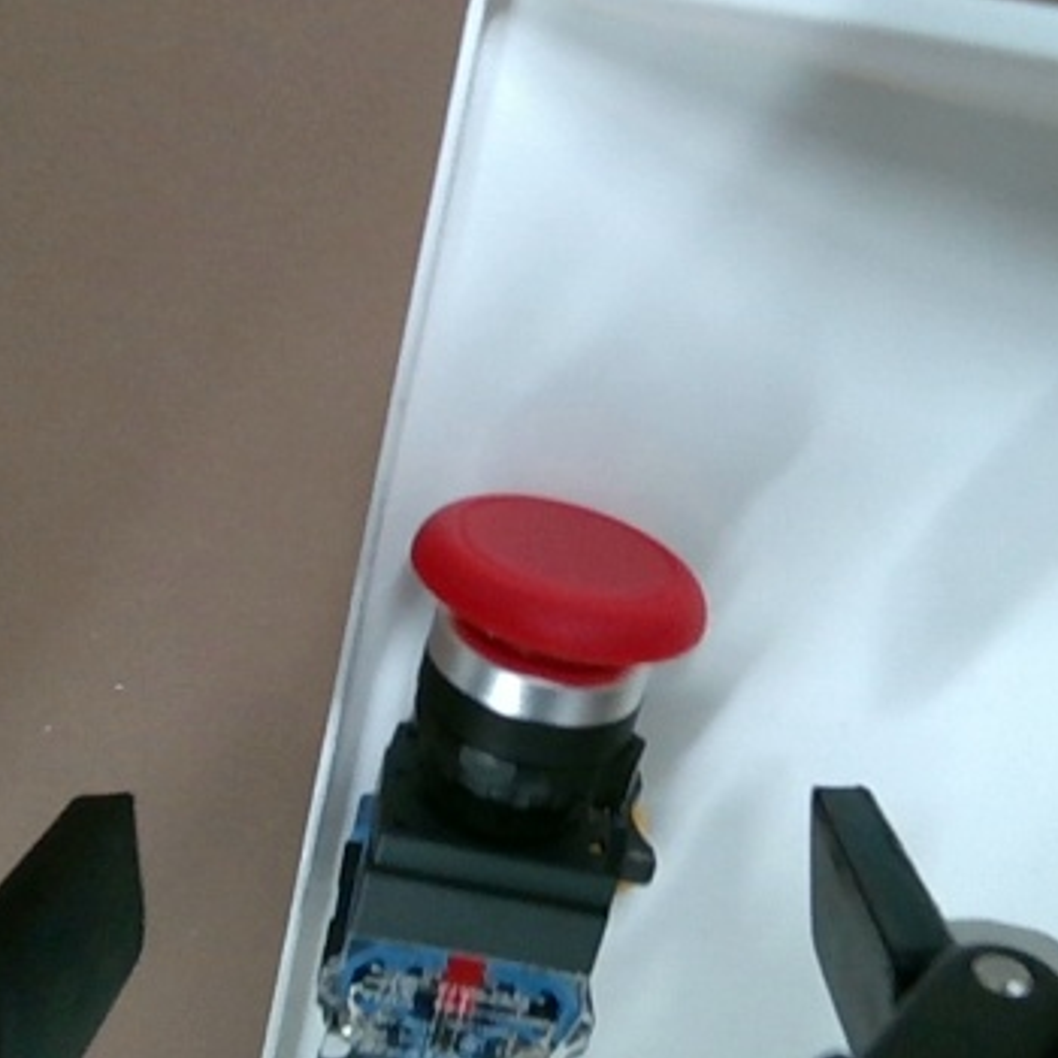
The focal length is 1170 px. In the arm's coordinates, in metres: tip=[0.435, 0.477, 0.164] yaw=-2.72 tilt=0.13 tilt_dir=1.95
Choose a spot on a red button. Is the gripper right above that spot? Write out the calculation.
Red button: at (548, 578)
Going straight down, the gripper lands at: (481, 741)
Error right in the image ≈ 0.011 m
Error up in the image ≈ 0.024 m
Image right, in the arm's axes = (cos(yaw), sin(yaw)) = (cos(-2.72), sin(-2.72)) = (-0.912, -0.409)
Image up, in the arm's axes = (-sin(yaw), cos(yaw)) = (0.409, -0.912)
Move = error right · image right + error up · image up = 0.011 · (-0.912, -0.409) + 0.024 · (0.409, -0.912) = (0.000, -0.026) m
Goal = tip + move = (0.435, 0.477) + (0.000, -0.026) = (0.435, 0.451) m
Distance to move = √(0.000² + (-0.026)²) = 0.026 m
Lined up (within 0.02 m)? 0.026 ≥ 0.02, so no
